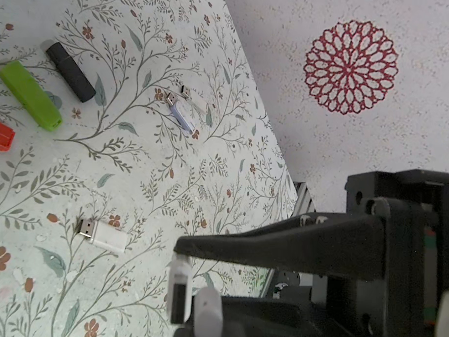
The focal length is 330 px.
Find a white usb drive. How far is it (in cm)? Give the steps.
Location: (106, 237)
Endpoints: (78, 223), (125, 244)
Size in pixels = sqrt((125 - 78)^2 + (244 - 223)^2) = 51 px
True size: about 4.7 cm
Distance from the camera = focal length * true size / size in pixels = 330 * 4.7 / 51 = 30.4 cm
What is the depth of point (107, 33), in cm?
34.9
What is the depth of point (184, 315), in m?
0.147
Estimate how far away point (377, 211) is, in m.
0.128
